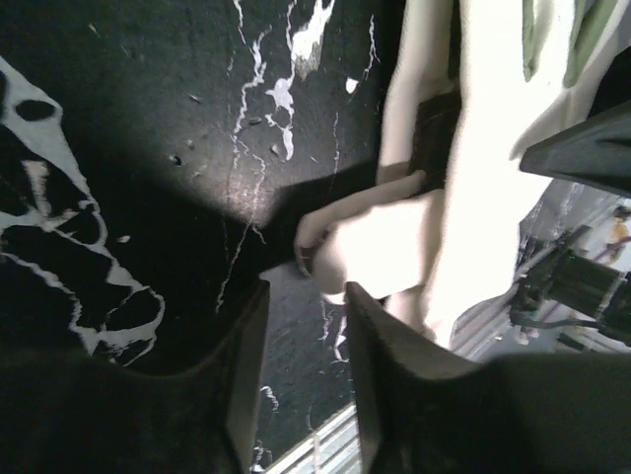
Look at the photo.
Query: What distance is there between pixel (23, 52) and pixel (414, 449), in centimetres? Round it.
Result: Somewhere around 10cm.
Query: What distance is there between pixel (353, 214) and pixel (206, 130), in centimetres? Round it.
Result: Somewhere around 7cm.
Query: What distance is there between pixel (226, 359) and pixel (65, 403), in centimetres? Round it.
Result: Somewhere around 5cm.
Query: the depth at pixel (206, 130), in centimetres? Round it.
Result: Around 11cm.
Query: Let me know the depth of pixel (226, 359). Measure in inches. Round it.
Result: About 3in from the camera.
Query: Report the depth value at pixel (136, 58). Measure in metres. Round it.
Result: Approximately 0.09m.
